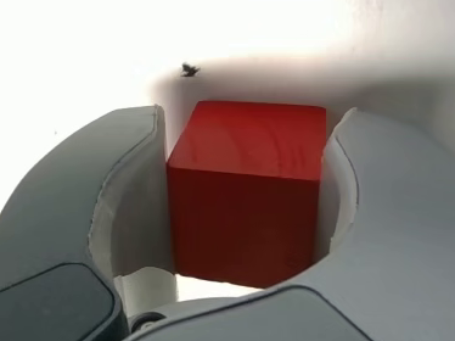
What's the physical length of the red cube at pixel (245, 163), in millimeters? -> 54 millimeters
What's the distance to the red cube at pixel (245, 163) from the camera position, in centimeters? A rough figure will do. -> 12 centimeters
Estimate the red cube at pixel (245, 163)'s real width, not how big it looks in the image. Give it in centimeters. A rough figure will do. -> 4 centimeters
